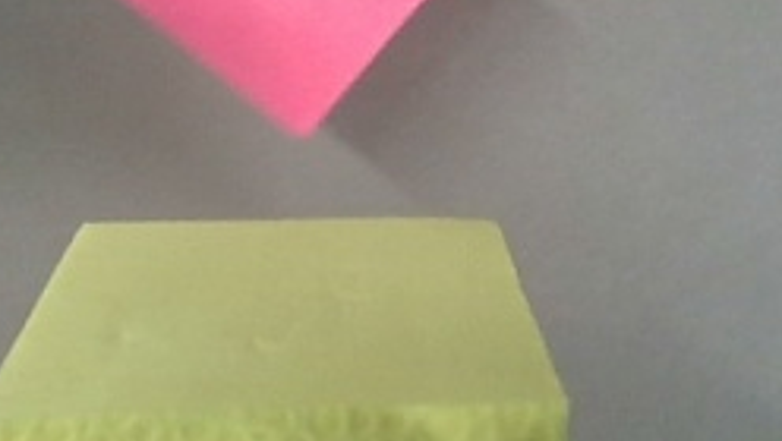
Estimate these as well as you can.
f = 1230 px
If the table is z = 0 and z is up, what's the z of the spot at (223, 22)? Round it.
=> about 6 centimeters
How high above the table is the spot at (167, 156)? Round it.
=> about 0 centimeters
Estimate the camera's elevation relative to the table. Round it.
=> about 32 centimeters
